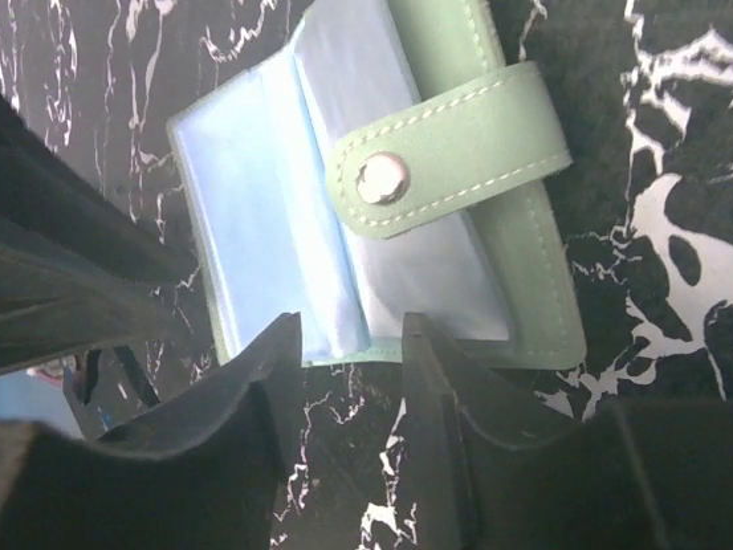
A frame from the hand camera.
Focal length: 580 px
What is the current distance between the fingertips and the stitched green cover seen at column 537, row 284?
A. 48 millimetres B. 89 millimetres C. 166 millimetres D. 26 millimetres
A.
